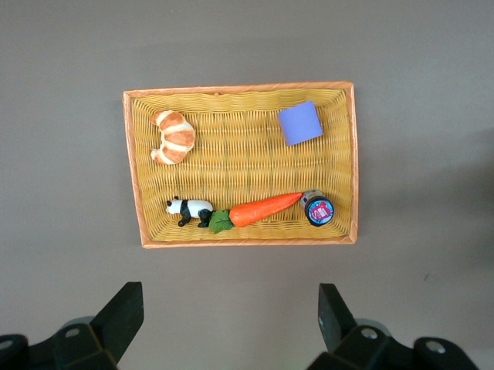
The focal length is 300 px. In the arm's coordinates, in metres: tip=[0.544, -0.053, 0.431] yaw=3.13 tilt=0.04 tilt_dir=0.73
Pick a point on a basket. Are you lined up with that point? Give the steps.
Basket: at (241, 162)
Where the gripper would land: (251, 194)
Gap right in the image ≈ -0.020 m
Gap up in the image ≈ 0.064 m
Image right, in the arm's axes = (cos(yaw), sin(yaw)) = (cos(3.13), sin(3.13)) = (-1.000, 0.012)
Image up, in the arm's axes = (-sin(yaw), cos(yaw)) = (-0.012, -1.000)
Move = gap right · image right + gap up · image up = -0.020 · (-1.000, 0.012) + 0.064 · (-0.012, -1.000) = (0.019, -0.064) m
Target = tip + move = (0.544, -0.053) + (0.019, -0.064) = (0.563, -0.117) m
Length of the move = √(0.019² + (-0.064)²) = 0.067 m
Lined up (within 0.02 m)? 0.067 ≥ 0.02, so no
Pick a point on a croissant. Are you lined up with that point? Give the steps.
Croissant: at (177, 131)
Where the gripper would land: (251, 194)
Gap right in the image ≈ -0.127 m
Gap up in the image ≈ 0.122 m
Image right, in the arm's axes = (cos(yaw), sin(yaw)) = (cos(3.13), sin(3.13)) = (-1.000, 0.012)
Image up, in the arm's axes = (-sin(yaw), cos(yaw)) = (-0.012, -1.000)
Move = gap right · image right + gap up · image up = -0.127 · (-1.000, 0.012) + 0.122 · (-0.012, -1.000) = (0.126, -0.124) m
Target = tip + move = (0.544, -0.053) + (0.126, -0.124) = (0.670, -0.177) m
Length of the move = √(0.126² + (-0.124)²) = 0.177 m
Lined up (within 0.02 m)? 0.177 ≥ 0.02, so no
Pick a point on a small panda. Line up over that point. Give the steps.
Small panda: at (189, 208)
Where the gripper would land: (251, 194)
Gap right in the image ≈ -0.118 m
Gap up in the image ≈ -0.021 m
Image right, in the arm's axes = (cos(yaw), sin(yaw)) = (cos(3.13), sin(3.13)) = (-1.000, 0.012)
Image up, in the arm's axes = (-sin(yaw), cos(yaw)) = (-0.012, -1.000)
Move = gap right · image right + gap up · image up = -0.118 · (-1.000, 0.012) + (-0.021) · (-0.012, -1.000) = (0.118, 0.020) m
Target = tip + move = (0.544, -0.053) + (0.118, 0.020) = (0.662, -0.033) m
Length of the move = √(0.118² + 0.020²) = 0.120 m
Already lined up (within 0.02 m)? 0.120 ≥ 0.02, so no
